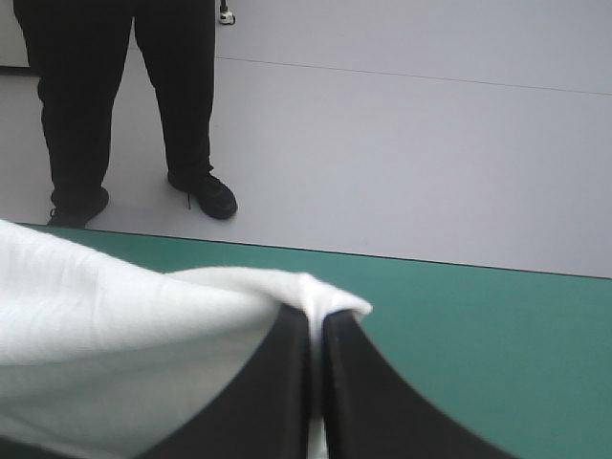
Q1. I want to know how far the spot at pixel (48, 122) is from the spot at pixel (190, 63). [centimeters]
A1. Measured in 3D, the distance from the spot at pixel (48, 122) to the spot at pixel (190, 63) is 29.9cm.

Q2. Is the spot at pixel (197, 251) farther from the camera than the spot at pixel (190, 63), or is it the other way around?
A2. Ranking the spot at pixel (197, 251) and the spot at pixel (190, 63) by depth, the farther comes out as the spot at pixel (190, 63).

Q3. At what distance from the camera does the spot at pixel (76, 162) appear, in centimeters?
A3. The z-distance from the camera to the spot at pixel (76, 162) is 102.1cm.

